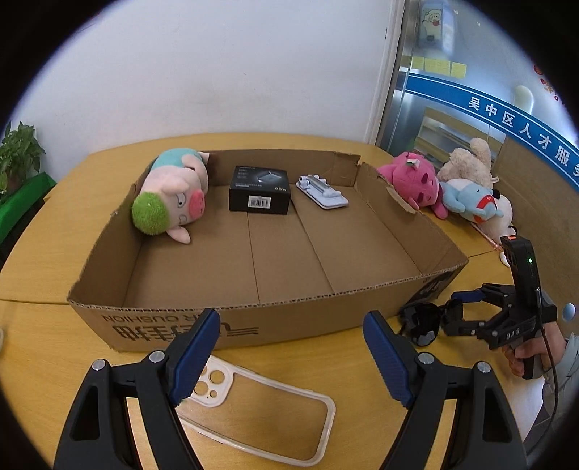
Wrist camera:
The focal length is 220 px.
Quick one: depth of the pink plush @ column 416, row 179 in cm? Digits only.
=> 43
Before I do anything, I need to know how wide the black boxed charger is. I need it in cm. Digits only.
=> 10
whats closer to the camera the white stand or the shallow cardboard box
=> shallow cardboard box
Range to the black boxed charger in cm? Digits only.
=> 33
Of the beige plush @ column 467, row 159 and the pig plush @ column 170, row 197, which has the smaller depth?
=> pig plush
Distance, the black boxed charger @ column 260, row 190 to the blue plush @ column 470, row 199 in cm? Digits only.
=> 48
